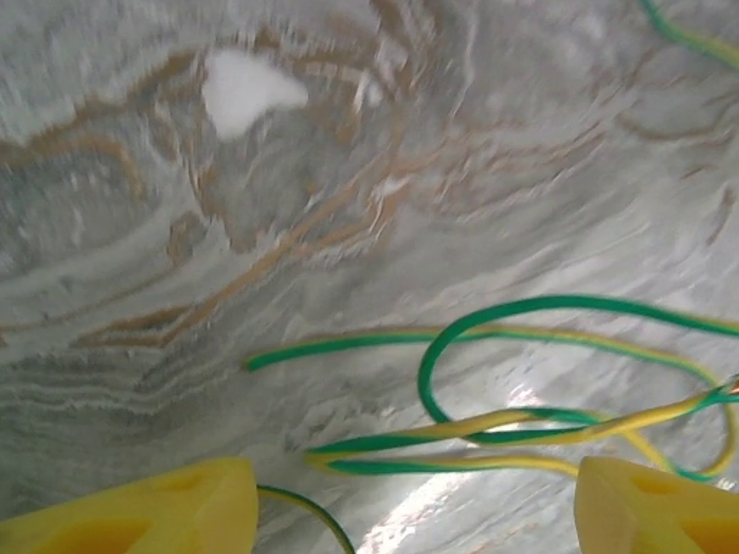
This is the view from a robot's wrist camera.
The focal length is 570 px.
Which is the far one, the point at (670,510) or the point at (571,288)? I'd go with the point at (571,288).
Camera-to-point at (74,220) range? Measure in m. 0.107 metres or so.
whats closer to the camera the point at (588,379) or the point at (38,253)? The point at (38,253) is closest.
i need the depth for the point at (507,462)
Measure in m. 0.135 metres or so.
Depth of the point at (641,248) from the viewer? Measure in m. About 0.158 metres from the camera.
